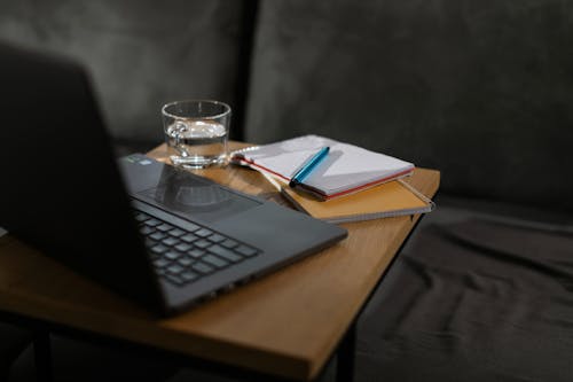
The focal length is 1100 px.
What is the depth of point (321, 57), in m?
1.662
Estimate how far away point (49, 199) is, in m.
0.927
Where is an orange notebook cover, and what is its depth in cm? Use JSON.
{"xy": [363, 203], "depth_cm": 116.9}
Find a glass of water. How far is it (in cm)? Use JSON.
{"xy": [196, 132], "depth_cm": 129.0}
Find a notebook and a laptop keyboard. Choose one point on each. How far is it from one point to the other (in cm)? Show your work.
Notebook: pixel (330, 170), depth ≈ 122.9 cm
Laptop keyboard: pixel (189, 250), depth ≈ 102.3 cm
Difference across the image ≈ 16.0 cm
Depth difference = 122.9 − 102.3 = 20.6 cm
Total distance = √(difference across the image² + depth difference²) = √(16.0² + 20.6²) = 26.1 cm
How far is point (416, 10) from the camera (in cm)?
160.5
